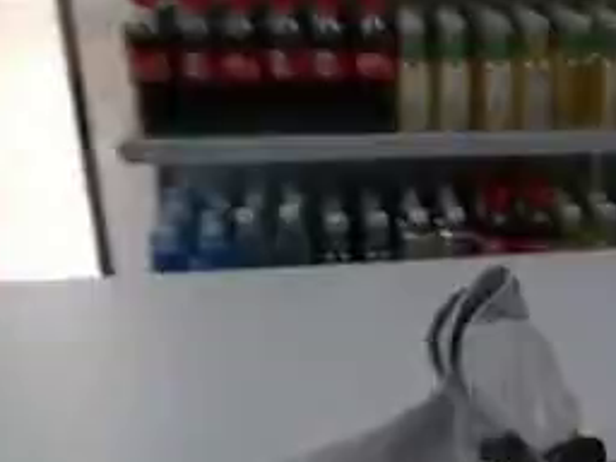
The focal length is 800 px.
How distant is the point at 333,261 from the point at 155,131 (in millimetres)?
368

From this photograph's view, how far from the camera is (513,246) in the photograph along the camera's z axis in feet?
4.65

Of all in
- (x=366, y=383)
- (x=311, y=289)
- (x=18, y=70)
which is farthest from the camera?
(x=18, y=70)

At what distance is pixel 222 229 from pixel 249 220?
0.06 metres

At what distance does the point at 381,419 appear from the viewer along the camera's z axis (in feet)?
1.43

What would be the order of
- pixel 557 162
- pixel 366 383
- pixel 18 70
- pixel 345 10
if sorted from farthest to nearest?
pixel 18 70, pixel 557 162, pixel 345 10, pixel 366 383

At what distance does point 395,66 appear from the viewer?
1366 mm

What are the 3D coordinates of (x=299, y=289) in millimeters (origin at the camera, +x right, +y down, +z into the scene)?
(-4, 45, 613)

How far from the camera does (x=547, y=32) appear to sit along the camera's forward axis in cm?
133.6

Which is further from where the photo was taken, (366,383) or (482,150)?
(482,150)

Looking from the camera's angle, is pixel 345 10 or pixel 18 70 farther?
pixel 18 70

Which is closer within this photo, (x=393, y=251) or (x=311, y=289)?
(x=311, y=289)

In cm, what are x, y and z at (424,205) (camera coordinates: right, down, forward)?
(22.3, -4.8, 150.6)

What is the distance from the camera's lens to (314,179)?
1602 millimetres

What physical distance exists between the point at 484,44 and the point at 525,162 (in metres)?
0.30

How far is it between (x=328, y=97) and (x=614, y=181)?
22.69 inches

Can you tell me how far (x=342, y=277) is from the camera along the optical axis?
62.7cm

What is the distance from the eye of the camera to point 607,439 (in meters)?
0.39

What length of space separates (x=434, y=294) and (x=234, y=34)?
887mm

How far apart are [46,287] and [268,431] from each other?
0.923 feet

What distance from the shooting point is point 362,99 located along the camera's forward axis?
4.610 feet

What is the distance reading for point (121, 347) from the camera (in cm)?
54.7

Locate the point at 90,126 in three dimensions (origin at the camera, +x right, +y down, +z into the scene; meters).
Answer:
(-0.316, -0.156, 1.308)
